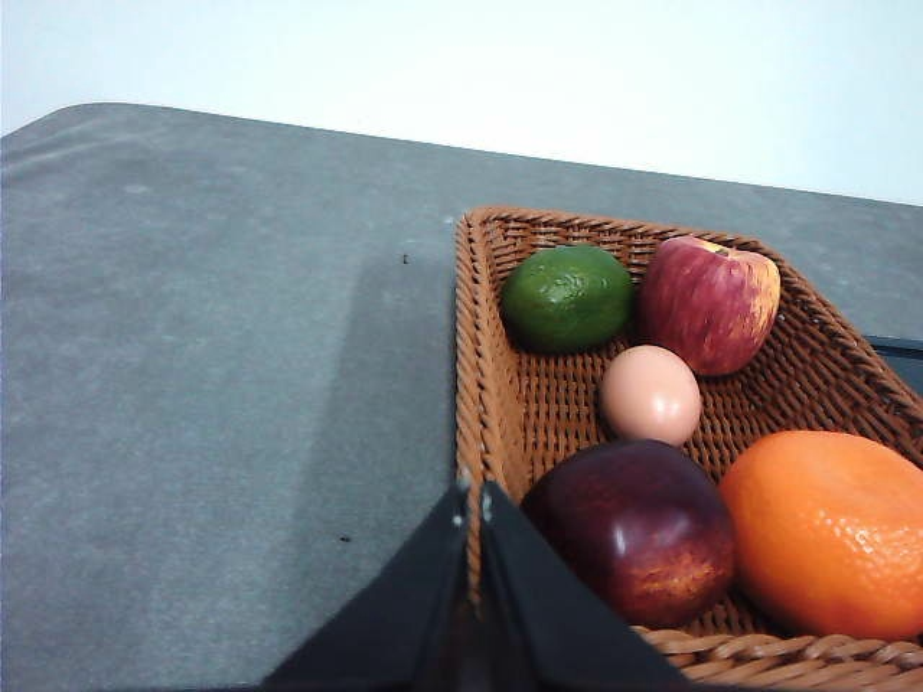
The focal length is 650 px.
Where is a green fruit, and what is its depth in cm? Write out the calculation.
Pixel: (566, 299)
Edges: (501, 299), (630, 299)
Span in the image = 630 - 501 = 129 px
Actual span: about 7.2 cm
Depth = focal length * actual span / span in the image = 650 * 7.2 / 129 = 36.3 cm
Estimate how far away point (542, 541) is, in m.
0.101
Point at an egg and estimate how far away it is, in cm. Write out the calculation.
Pixel: (649, 392)
Edges: (602, 387), (699, 399)
Span in the image = sqrt((699 - 602)^2 + (399 - 387)^2) = 98 px
Actual span: about 4.3 cm
Depth = focal length * actual span / span in the image = 650 * 4.3 / 98 = 28.5 cm
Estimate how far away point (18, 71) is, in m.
0.655
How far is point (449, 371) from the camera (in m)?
0.362
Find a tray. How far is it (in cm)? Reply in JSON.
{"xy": [815, 375], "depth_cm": 32.8}
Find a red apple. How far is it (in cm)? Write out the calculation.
Pixel: (707, 296)
Edges: (641, 291), (772, 324)
Span in the image = sqrt((772 - 641)^2 + (324 - 291)^2) = 135 px
Actual span: about 6.8 cm
Depth = focal length * actual span / span in the image = 650 * 6.8 / 135 = 32.7 cm
